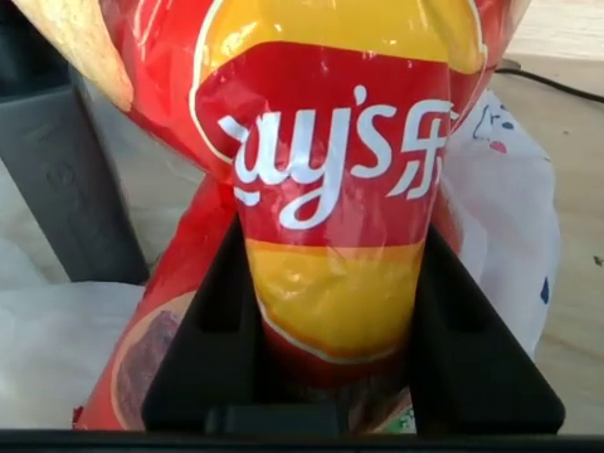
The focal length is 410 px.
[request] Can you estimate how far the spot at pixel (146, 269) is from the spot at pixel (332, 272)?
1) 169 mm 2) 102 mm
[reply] 1
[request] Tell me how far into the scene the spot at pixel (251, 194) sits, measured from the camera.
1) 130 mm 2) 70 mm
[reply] 2
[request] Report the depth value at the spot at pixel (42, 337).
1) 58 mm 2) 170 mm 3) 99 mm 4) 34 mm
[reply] 2
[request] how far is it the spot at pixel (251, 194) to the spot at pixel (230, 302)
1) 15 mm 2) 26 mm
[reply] 2
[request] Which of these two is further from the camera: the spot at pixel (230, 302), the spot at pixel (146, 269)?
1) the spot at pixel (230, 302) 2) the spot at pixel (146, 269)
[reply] 2
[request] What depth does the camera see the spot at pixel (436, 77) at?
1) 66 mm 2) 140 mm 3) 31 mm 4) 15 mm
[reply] 1
